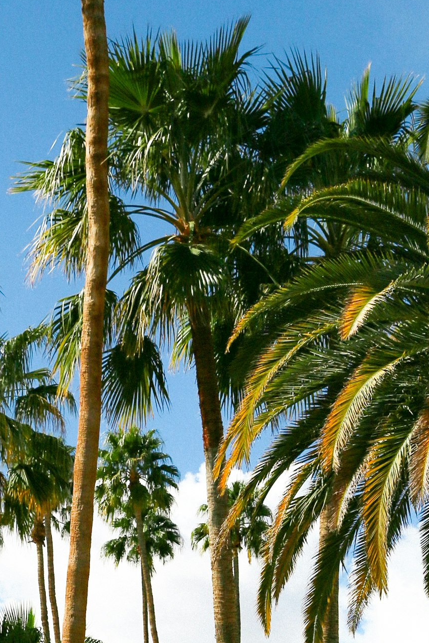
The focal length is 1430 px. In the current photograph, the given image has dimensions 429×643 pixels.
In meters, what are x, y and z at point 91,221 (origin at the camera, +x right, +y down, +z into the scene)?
(-1.56, -1.26, 18.53)

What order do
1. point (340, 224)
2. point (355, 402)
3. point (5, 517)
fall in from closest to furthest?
1. point (355, 402)
2. point (340, 224)
3. point (5, 517)

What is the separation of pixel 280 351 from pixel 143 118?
6.32m

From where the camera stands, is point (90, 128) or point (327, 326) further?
point (90, 128)

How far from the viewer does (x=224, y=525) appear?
17477mm

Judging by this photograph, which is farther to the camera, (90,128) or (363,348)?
(90,128)

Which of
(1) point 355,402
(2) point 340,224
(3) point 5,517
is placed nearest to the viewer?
(1) point 355,402

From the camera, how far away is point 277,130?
20251 millimetres

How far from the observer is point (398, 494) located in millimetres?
15998

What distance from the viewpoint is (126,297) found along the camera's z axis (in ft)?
65.4

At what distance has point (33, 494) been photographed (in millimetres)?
28593

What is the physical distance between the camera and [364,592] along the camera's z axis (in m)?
14.8

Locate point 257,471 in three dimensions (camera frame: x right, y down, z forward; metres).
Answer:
(0.50, 1.78, 16.80)

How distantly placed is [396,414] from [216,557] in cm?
404

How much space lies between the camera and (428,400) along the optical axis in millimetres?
14824

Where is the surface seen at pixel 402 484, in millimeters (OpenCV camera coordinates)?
(2145, 1859, 16178)

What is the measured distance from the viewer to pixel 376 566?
1400 cm

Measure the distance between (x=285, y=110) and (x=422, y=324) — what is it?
629 cm

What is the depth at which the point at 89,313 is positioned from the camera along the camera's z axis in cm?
1842

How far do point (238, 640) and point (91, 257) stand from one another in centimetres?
552

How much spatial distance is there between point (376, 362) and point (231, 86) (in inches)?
282

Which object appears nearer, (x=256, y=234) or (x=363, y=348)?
(x=363, y=348)

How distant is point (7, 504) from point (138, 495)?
444 inches
